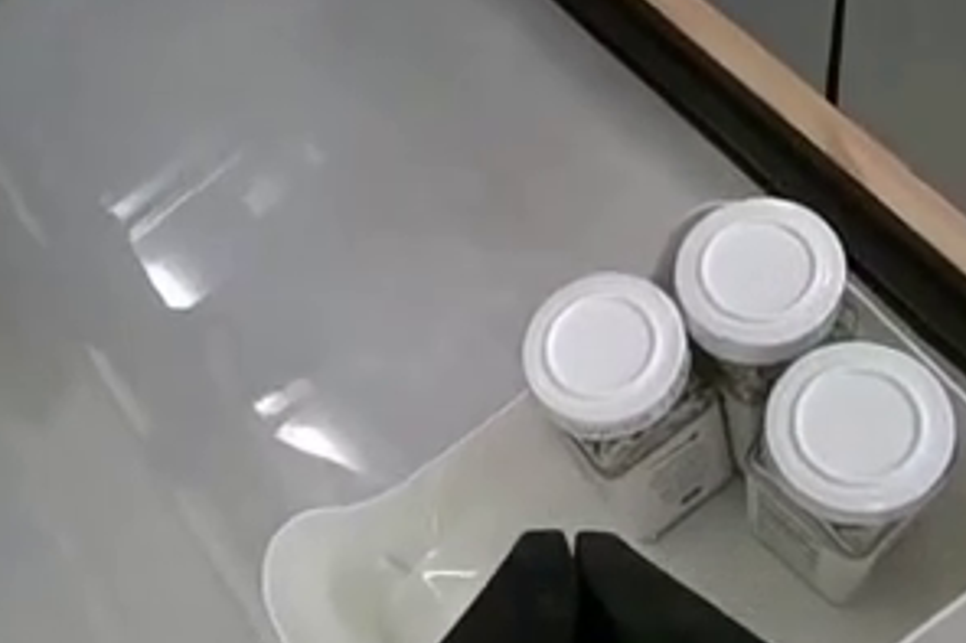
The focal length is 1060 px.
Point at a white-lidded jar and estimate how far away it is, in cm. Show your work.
Position in the image: (856, 455)
Endpoints: (770, 397), (915, 513)
Size in pixels = √((915 - 770)² + (513 - 397)²) = 186 px
Physical size ≈ 4.5 cm
Distance = focal length · physical size / size in pixels = 1060 · 4.5 / 186 = 25.6 cm
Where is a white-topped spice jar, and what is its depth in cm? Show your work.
Position in the image: (762, 256)
Endpoints: (698, 347), (842, 294)
Size in pixels = √((842 - 698)² + (347 - 294)²) = 153 px
Physical size ≈ 4.0 cm
Distance = focal length · physical size / size in pixels = 1060 · 4.0 / 153 = 27.7 cm
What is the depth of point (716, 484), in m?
0.368
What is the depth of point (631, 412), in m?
0.284
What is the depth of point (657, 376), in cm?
28.6
